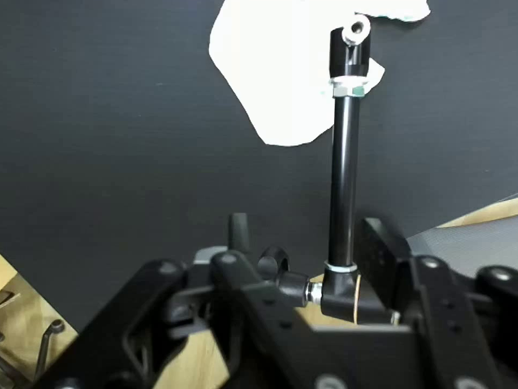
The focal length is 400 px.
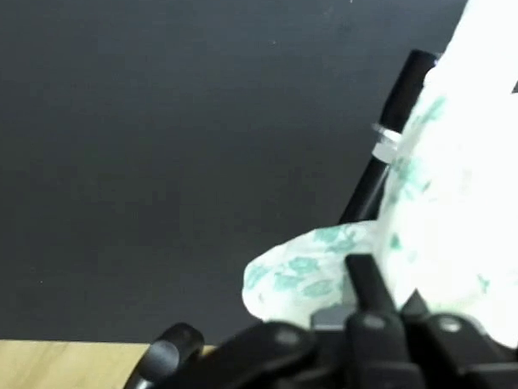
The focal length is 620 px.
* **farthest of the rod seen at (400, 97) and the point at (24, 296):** The point at (24, 296).
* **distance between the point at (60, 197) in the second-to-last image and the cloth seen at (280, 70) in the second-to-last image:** 39 cm.
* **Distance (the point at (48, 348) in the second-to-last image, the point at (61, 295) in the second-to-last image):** 144 cm.
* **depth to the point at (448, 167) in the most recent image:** 16 cm.
